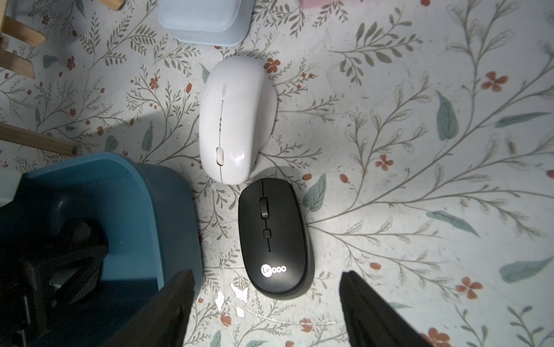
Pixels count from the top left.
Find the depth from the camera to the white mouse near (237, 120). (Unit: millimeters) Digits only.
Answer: 163
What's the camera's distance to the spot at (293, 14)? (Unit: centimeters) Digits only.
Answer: 18.0
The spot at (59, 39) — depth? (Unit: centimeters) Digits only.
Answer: 27.0
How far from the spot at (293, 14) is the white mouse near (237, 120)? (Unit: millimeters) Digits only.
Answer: 108
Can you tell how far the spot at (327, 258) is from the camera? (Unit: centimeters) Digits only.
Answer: 17.3
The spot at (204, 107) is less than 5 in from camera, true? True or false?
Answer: false
